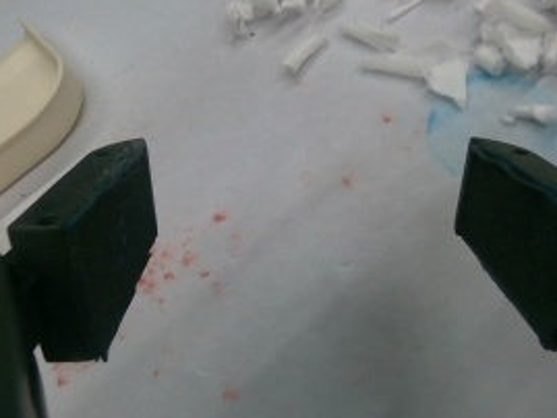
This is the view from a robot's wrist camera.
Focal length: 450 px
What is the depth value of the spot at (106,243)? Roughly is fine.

I'd say 0.09 m.

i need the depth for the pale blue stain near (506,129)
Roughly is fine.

0.15 m or so.

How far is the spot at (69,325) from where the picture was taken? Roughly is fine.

The depth is 0.08 m.

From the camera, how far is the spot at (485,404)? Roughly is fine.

The spot at (485,404) sits about 0.11 m away.

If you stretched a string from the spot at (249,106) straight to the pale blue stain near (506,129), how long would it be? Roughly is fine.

That's roughly 0.10 m.

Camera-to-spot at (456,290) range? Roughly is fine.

Somewhere near 0.12 m.

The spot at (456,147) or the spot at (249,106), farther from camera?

The spot at (249,106), by depth.

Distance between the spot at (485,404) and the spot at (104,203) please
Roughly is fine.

0.10 m or so.

